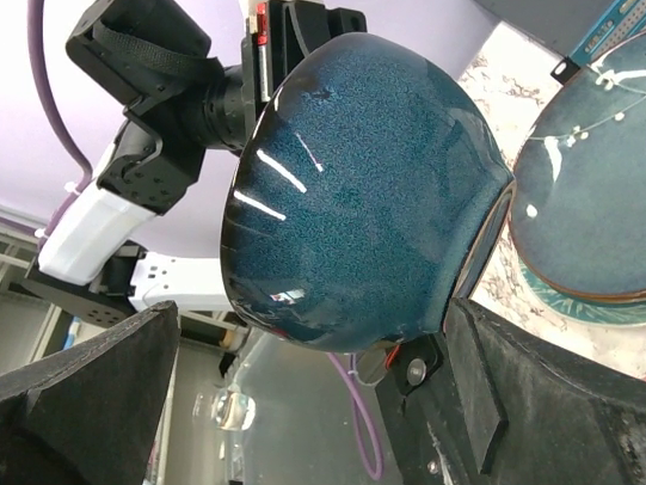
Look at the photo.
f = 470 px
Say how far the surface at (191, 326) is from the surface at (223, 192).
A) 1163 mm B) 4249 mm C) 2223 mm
C) 2223 mm
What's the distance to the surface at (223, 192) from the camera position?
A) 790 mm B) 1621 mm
A) 790 mm
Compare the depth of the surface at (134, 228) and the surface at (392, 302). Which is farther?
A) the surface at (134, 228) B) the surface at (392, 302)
A) the surface at (134, 228)
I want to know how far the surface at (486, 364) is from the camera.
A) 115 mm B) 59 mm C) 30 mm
A) 115 mm
